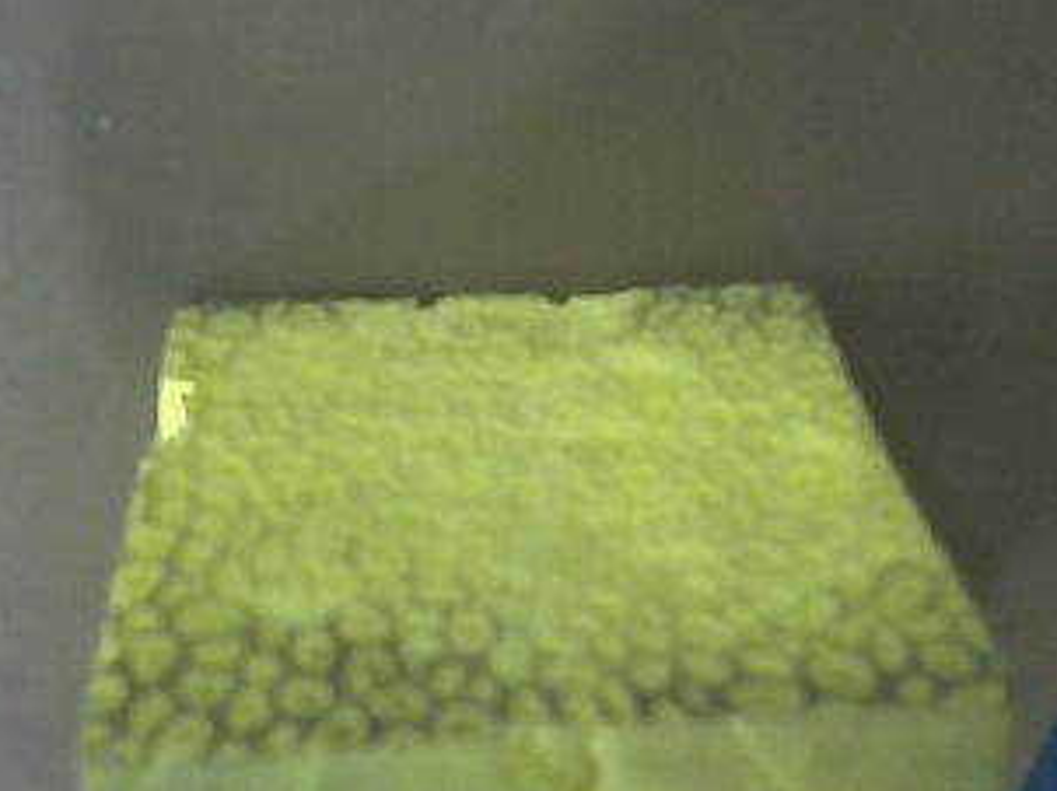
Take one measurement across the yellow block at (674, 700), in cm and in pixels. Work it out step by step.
True span ≈ 6.1 cm
Edge pixels: (85, 700), (1009, 700)
Span in the image = 1009 - 85 = 924 px
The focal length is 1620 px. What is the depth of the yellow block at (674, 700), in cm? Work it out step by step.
Distance = focal length * true span / span in the image = 1620 * 6.1 / 924 = 10.7 cm
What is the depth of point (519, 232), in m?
0.15
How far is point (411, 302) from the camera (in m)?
0.15
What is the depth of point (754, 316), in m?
0.15
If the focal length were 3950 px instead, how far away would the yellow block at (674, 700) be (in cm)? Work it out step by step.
Distance = focal length * true span / span in the image = 3950 * 6.1 / 924 = 26.1 cm
